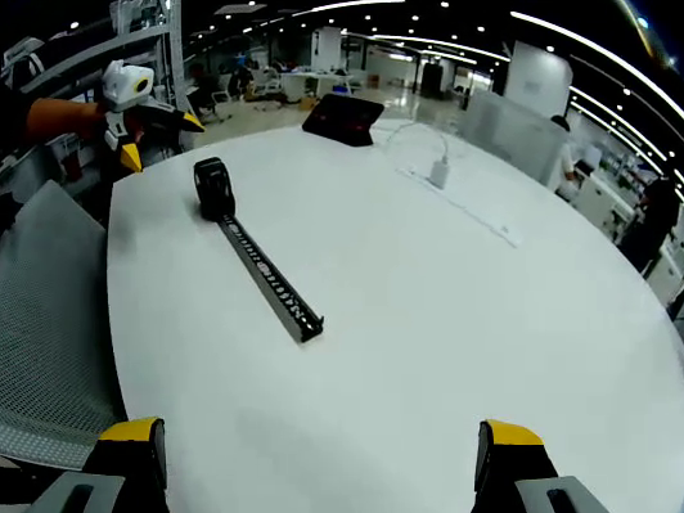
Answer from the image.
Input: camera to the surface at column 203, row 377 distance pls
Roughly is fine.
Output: Approx. 8 inches
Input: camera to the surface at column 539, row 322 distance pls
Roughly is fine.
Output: Approx. 11 inches
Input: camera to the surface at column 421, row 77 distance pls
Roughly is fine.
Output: Approx. 185 inches
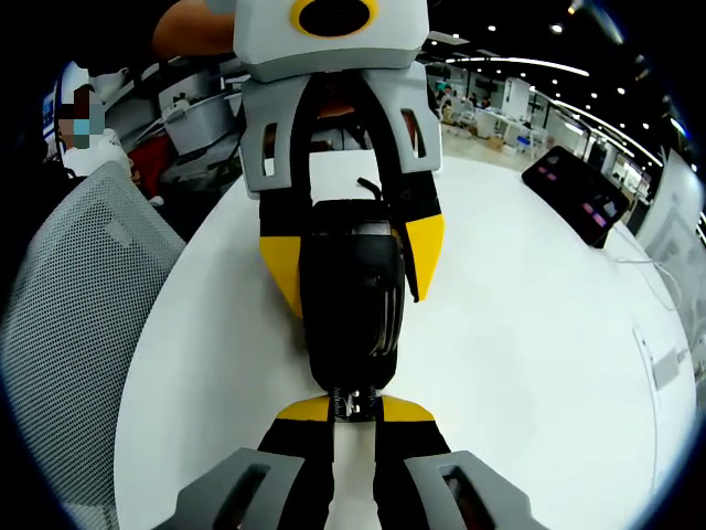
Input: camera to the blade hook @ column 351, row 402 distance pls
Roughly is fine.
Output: Approx. 4 inches
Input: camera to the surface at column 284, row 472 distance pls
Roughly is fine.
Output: Approx. 2 inches
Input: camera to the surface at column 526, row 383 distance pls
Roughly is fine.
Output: Approx. 5 inches
